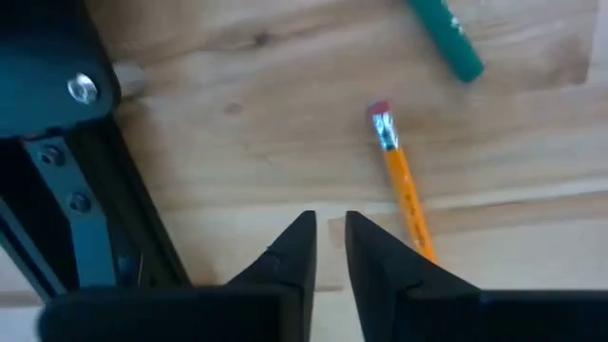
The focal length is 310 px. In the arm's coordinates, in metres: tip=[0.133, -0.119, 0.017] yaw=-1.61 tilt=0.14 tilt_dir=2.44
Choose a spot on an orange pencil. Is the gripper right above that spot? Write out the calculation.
Orange pencil: at (404, 180)
Going straight down, the gripper lands at: (335, 191)
Gap right in the image ≈ 0.028 m
Gap up in the image ≈ 0.009 m
Image right, in the arm's axes = (cos(yaw), sin(yaw)) = (cos(-1.61), sin(-1.61)) = (-0.039, -0.999)
Image up, in the arm's axes = (-sin(yaw), cos(yaw)) = (0.999, -0.039)
Move = gap right · image right + gap up · image up = 0.028 · (-0.039, -0.999) + 0.009 · (0.999, -0.039) = (0.008, -0.028) m
Goal = tip + move = (0.133, -0.119) + (0.008, -0.028) = (0.141, -0.147) m
Length of the move = √(0.008² + (-0.028)²) = 0.029 m
Lined up (within 0.02 m)? 0.029 ≥ 0.02, so no
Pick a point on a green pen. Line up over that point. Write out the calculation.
Green pen: at (446, 38)
Going straight down, the gripper lands at: (335, 191)
Gap right in the image ≈ 0.035 m
Gap up in the image ≈ 0.061 m
Image right, in the arm's axes = (cos(yaw), sin(yaw)) = (cos(-1.61), sin(-1.61)) = (-0.039, -0.999)
Image up, in the arm's axes = (-sin(yaw), cos(yaw)) = (0.999, -0.039)
Move = gap right · image right + gap up · image up = 0.035 · (-0.039, -0.999) + 0.061 · (0.999, -0.039) = (0.060, -0.037) m
Goal = tip + move = (0.133, -0.119) + (0.060, -0.037) = (0.193, -0.156) m
Length of the move = √(0.060² + (-0.037)²) = 0.070 m
Already lined up (within 0.02 m)? 0.070 ≥ 0.02, so no
